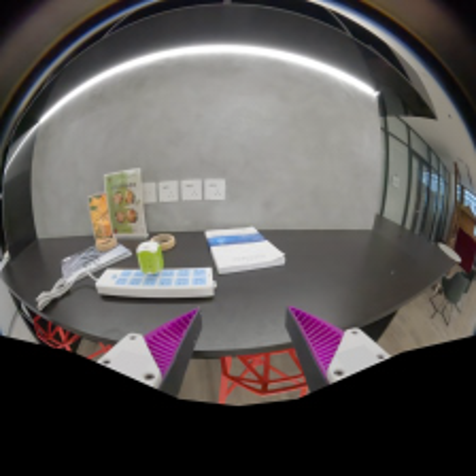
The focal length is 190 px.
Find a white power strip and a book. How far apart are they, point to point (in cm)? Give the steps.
White power strip: pixel (156, 283), depth ~ 41.0 cm
Book: pixel (245, 249), depth ~ 63.0 cm
Offset across the image ~ 23.3 cm
Depth offset = 63.0 - 41.0 = 22.0 cm
Straight-line distance = sqrt(offset across the image**2 + depth offset**2) = sqrt(23.3**2 + 22.0**2) = 32.0 cm
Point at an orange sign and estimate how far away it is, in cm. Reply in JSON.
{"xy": [100, 215], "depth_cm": 57.2}
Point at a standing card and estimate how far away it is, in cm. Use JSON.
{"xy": [128, 198], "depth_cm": 68.8}
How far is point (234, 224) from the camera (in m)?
0.843
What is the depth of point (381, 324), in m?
0.683
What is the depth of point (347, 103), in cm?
65.3
